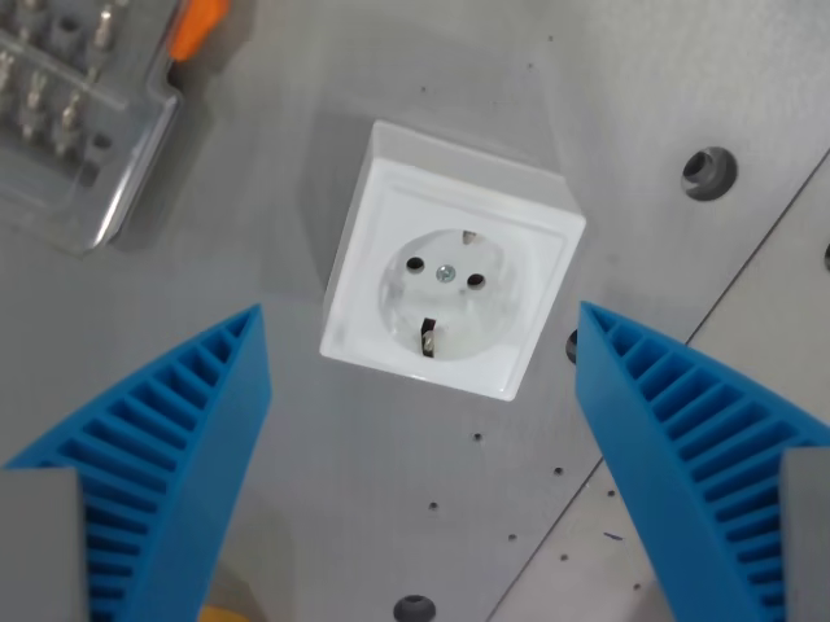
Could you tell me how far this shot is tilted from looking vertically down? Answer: 25°
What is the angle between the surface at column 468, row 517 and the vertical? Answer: 90°
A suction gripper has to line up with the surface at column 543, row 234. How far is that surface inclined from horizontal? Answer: 12°
